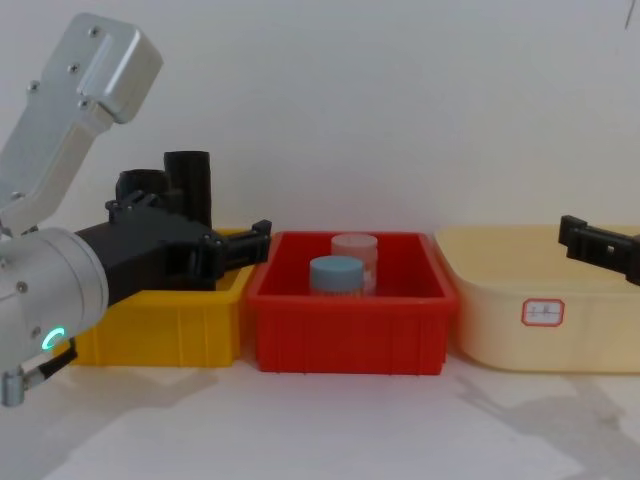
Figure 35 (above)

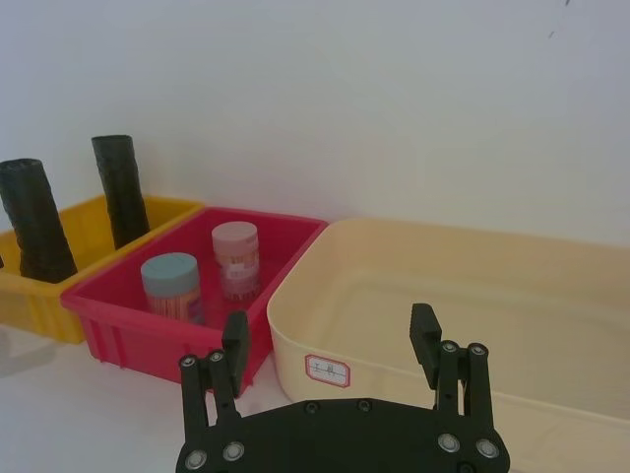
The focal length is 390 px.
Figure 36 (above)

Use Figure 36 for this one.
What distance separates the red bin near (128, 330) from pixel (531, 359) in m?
0.358 m
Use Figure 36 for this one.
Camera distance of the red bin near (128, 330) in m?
0.320 m
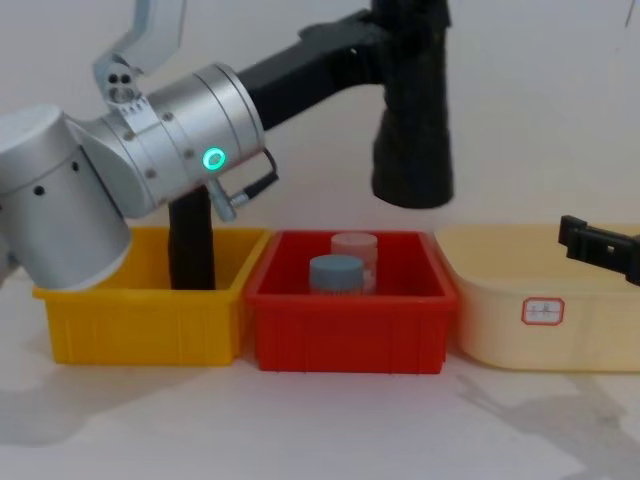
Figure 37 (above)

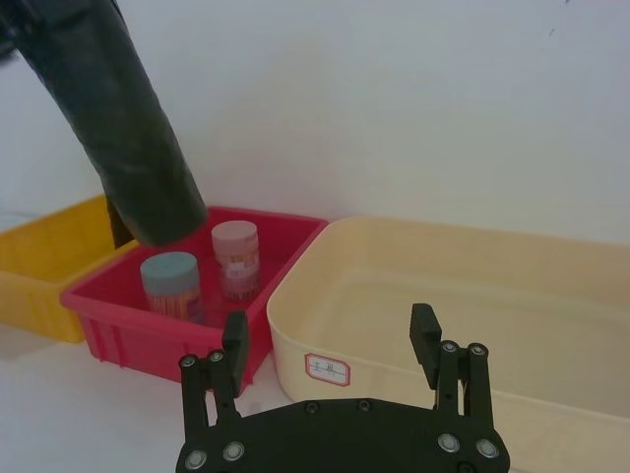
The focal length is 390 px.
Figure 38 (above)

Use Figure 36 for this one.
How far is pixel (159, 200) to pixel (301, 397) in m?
0.386 m
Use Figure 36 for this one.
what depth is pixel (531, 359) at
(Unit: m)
0.355 m
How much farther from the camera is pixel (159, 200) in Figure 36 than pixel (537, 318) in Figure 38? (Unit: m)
0.163 m
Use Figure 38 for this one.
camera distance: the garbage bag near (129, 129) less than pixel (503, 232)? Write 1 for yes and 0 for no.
1
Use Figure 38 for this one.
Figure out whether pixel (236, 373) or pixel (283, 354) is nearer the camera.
pixel (236, 373)
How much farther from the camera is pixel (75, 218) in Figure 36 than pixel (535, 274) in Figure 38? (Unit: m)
0.121 m
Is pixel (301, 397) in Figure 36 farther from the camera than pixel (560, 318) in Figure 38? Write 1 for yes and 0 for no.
0
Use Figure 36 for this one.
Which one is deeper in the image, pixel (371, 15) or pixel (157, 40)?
pixel (157, 40)
